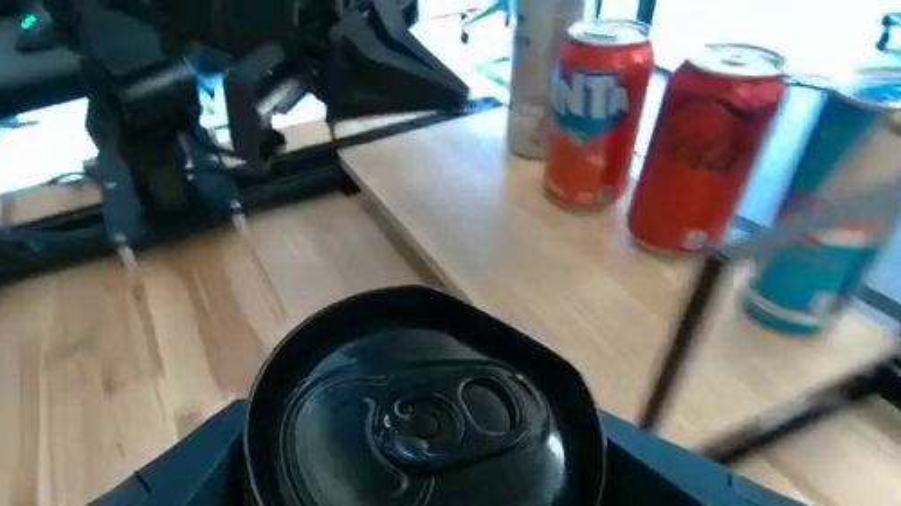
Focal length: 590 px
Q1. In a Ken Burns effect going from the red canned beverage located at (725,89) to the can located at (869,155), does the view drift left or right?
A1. right

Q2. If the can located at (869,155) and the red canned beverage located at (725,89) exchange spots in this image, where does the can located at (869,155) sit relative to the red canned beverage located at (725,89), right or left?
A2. left

